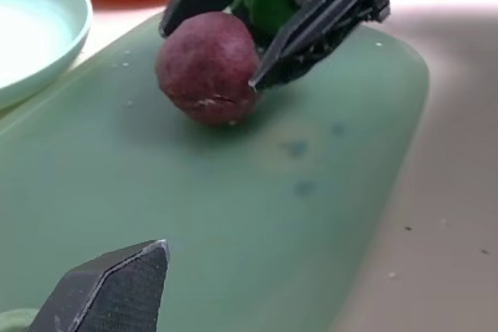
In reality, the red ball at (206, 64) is 5.0 centimeters wide.
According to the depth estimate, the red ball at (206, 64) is 23.5 centimeters from the camera.
